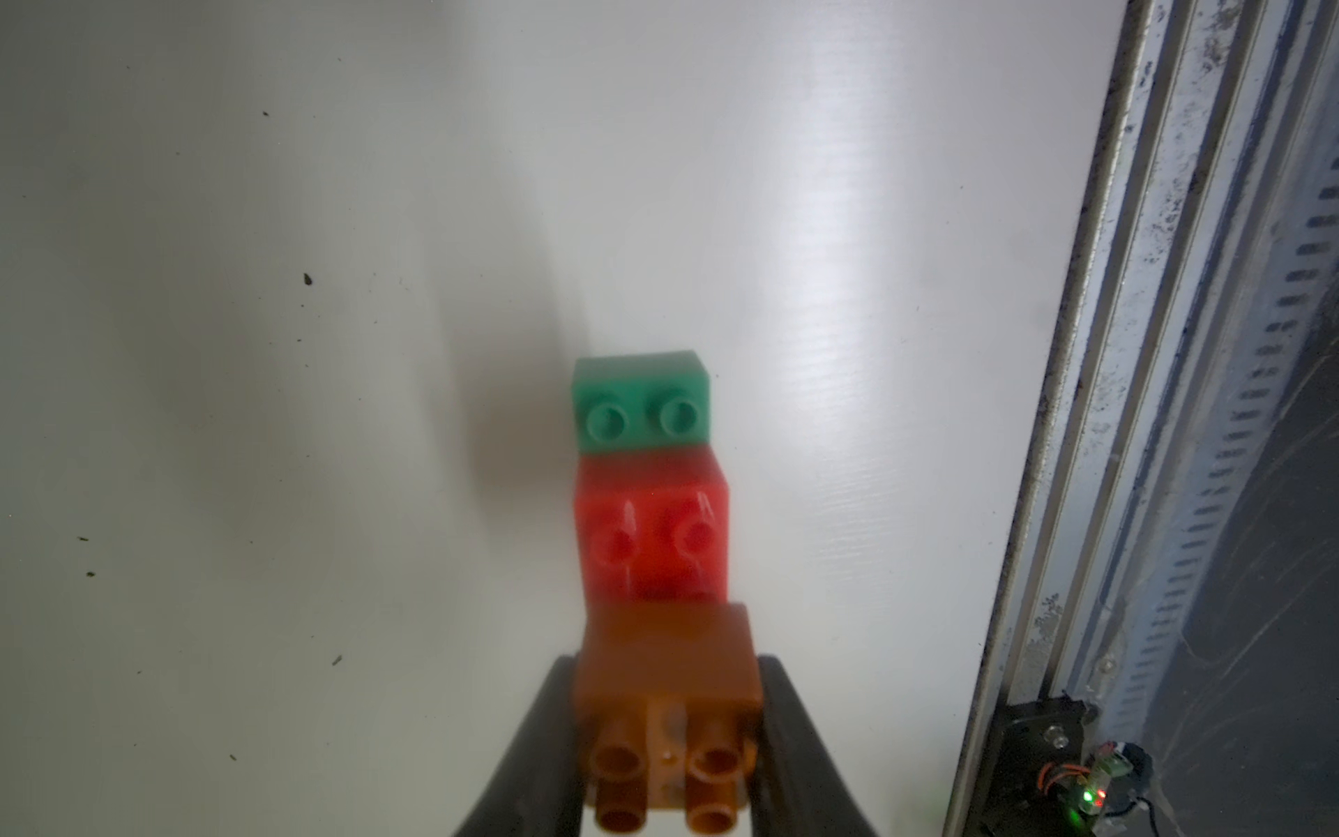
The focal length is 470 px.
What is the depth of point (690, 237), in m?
0.180
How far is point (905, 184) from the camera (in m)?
0.184
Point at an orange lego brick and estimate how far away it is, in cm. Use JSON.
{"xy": [667, 690], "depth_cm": 7.5}
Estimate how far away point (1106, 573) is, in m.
0.273
